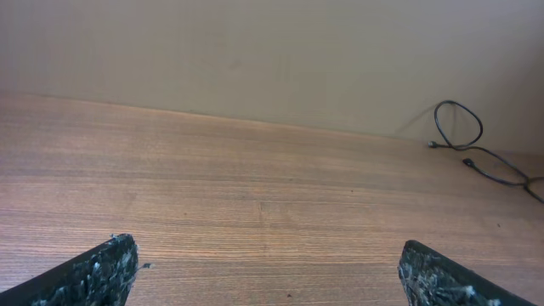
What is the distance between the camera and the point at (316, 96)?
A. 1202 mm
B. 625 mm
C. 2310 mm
B
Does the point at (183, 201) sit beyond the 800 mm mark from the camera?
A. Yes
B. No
B
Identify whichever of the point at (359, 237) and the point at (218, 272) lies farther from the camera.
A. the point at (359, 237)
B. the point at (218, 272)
A
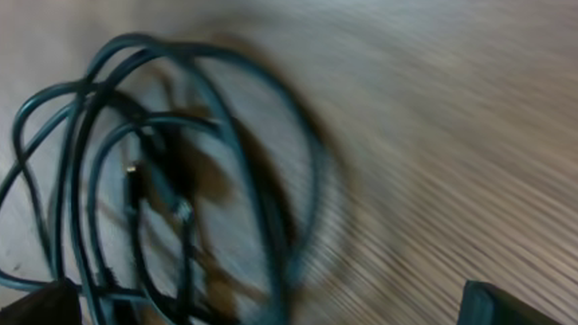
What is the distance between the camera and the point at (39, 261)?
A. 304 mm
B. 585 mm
A
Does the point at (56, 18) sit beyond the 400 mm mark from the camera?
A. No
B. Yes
A
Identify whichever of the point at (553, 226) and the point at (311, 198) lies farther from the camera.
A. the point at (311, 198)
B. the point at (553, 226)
A
